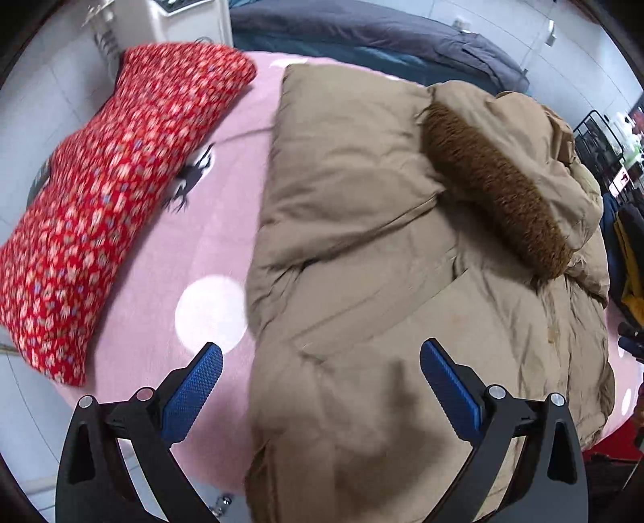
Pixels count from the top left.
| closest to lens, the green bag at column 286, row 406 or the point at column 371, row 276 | can't see any green bag |
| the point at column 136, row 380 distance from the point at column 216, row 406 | 8.8 cm |
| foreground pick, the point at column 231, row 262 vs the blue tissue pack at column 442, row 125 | no blue tissue pack in view |
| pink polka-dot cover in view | yep |
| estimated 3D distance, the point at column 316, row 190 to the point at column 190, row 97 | 21.7 cm |
